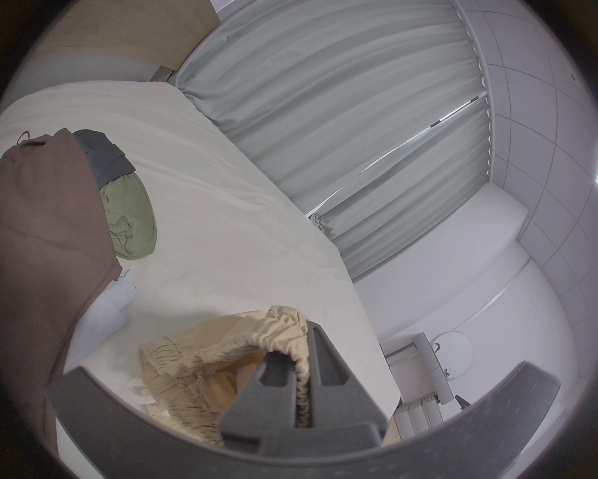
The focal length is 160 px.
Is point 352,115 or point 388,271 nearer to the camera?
point 352,115

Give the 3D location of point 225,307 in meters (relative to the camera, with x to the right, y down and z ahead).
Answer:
(-0.136, 0.125, 0.270)

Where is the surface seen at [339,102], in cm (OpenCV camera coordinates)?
(27.1, -90.5, 84.9)

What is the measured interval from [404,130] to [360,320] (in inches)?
57.66

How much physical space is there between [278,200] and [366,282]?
70.85 inches

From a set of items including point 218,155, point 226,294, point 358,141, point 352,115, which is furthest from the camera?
point 358,141

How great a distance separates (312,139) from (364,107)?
444mm

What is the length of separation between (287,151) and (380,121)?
0.74 meters

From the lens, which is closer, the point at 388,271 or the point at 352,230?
the point at 352,230

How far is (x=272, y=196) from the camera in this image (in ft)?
3.05

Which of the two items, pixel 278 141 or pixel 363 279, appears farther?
pixel 363 279

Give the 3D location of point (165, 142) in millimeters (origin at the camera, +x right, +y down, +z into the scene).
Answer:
(-393, -288, 347)

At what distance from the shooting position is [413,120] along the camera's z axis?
952 millimetres

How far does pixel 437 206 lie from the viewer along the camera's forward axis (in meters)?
1.57

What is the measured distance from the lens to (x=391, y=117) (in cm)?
93.5

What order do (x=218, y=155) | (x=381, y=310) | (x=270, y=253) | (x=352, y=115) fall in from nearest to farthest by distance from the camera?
(x=270, y=253) < (x=218, y=155) < (x=352, y=115) < (x=381, y=310)

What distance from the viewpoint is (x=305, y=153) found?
107.0 cm

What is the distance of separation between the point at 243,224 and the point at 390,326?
87.38 inches

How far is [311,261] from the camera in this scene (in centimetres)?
80.6

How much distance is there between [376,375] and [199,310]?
0.83m

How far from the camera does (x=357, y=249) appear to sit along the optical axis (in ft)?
5.89

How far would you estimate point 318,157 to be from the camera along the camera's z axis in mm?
1103

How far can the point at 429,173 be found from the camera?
1.26 m
